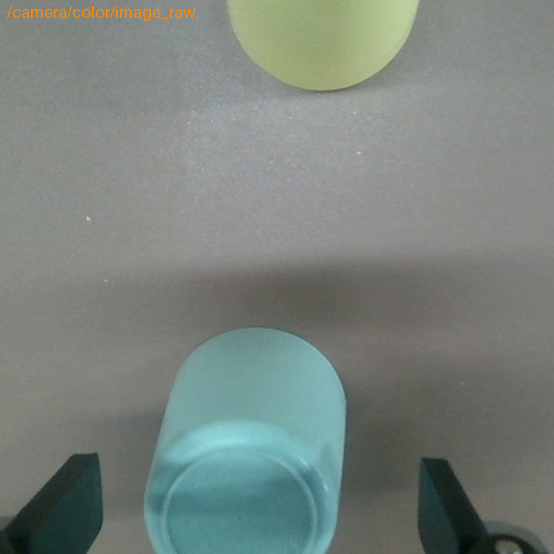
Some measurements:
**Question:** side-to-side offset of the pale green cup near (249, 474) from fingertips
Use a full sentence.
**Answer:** Lining my fingers up with the pale green cup near (249, 474) takes a sideways move of 0.4 centimetres to the left.

